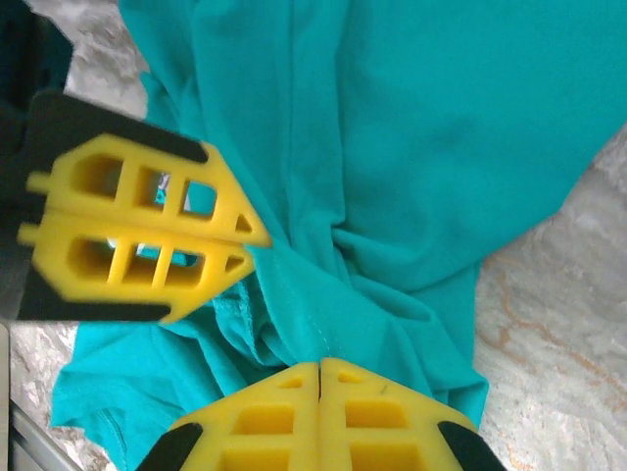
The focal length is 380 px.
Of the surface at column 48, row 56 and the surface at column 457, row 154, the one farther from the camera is the surface at column 457, row 154.
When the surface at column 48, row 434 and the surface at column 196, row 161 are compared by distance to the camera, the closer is the surface at column 196, row 161.
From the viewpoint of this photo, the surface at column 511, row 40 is 16.7 cm away.
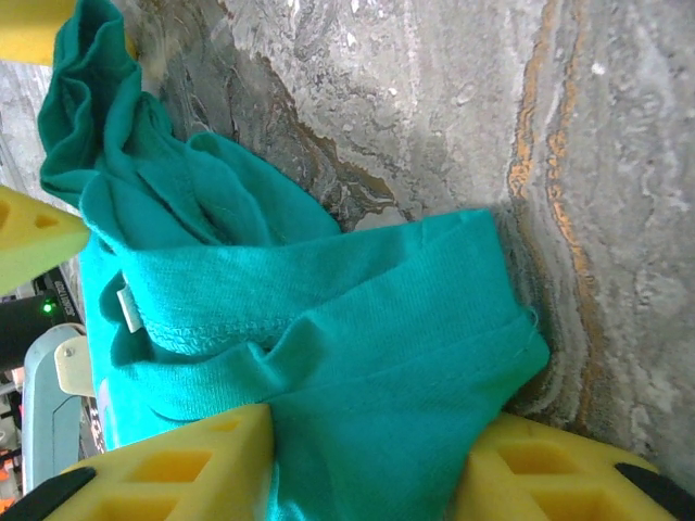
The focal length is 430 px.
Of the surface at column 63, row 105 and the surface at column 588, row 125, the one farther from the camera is the surface at column 63, row 105.
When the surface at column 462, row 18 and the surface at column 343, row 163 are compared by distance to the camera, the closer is the surface at column 462, row 18.
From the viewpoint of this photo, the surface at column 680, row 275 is 6.0 cm away.
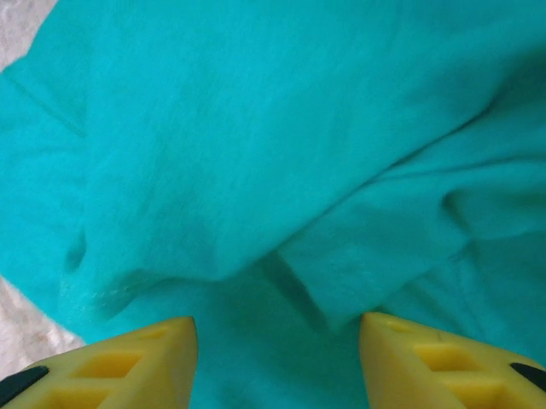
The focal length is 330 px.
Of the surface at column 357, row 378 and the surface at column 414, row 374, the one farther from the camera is the surface at column 357, row 378.
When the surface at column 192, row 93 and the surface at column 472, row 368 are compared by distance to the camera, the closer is the surface at column 472, row 368.
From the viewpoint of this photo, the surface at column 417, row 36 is 10.3 cm away.
